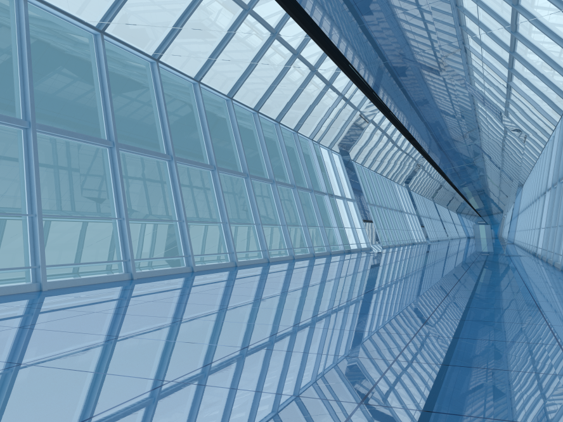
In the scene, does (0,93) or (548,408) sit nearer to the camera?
(548,408)

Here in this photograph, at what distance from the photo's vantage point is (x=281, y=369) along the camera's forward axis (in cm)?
353

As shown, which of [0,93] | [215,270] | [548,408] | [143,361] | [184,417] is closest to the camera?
[184,417]

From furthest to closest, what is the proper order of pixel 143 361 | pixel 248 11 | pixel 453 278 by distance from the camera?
pixel 453 278 → pixel 248 11 → pixel 143 361

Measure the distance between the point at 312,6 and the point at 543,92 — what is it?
9.86 meters

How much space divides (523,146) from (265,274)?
16678 mm

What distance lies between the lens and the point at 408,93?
1184 cm

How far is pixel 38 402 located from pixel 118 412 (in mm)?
433

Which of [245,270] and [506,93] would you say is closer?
[245,270]

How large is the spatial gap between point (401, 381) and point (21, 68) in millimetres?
7380

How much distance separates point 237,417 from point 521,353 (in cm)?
225

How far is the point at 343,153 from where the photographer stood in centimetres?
2403

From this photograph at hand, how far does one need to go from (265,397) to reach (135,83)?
44.4 meters

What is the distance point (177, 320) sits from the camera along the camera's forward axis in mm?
5278

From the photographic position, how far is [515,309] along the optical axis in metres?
6.25

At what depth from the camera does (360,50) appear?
8.66 meters

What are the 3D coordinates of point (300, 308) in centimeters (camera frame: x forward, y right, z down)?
(614, 20, 95)

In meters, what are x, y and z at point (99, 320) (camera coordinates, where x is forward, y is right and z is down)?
(5.27, -1.60, 0.91)

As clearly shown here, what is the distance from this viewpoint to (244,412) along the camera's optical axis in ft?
9.03

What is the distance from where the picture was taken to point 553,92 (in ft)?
46.8

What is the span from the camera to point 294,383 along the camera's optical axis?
3.24m

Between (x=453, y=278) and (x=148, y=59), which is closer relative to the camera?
(x=453, y=278)

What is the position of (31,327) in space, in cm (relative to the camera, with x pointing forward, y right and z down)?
(485, -202, 89)
